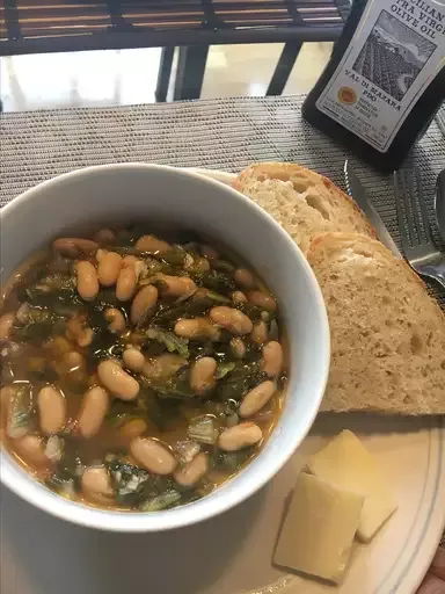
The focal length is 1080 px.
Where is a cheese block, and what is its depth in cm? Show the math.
Location: (319, 529)
Edge pixels: (311, 574), (327, 483)
Apparent size = sqrt((327 - 311)^2 + (574 - 483)^2) = 92 px
True size: about 4.5 cm
Distance = focal length * true size / apparent size = 1080 * 4.5 / 92 = 52.8 cm
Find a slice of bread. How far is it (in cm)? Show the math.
Location: (301, 201)
Edge pixels: (240, 174), (373, 233)
Apparent size = sqrt((373 - 240)^2 + (233 - 174)^2) = 145 px
True size: about 8.4 cm
Distance = focal length * true size / apparent size = 1080 * 8.4 / 145 = 62.6 cm
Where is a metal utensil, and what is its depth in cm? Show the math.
Location: (369, 209)
Edge pixels: (344, 161), (401, 258)
Apparent size = sqrt((401 - 344)^2 + (258 - 161)^2) = 113 px
True size: about 6.9 cm
Distance = focal length * true size / apparent size = 1080 * 6.9 / 113 = 65.9 cm
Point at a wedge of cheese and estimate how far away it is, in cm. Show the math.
Location: (356, 479)
Edge pixels: (330, 441), (384, 522)
Apparent size = sqrt((384 - 330)^2 + (522 - 441)^2) = 97 px
True size: about 4.8 cm
Distance = focal length * true size / apparent size = 1080 * 4.8 / 97 = 53.4 cm
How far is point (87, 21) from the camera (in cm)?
74.0
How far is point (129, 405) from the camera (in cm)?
50.7
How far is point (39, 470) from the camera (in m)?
0.49
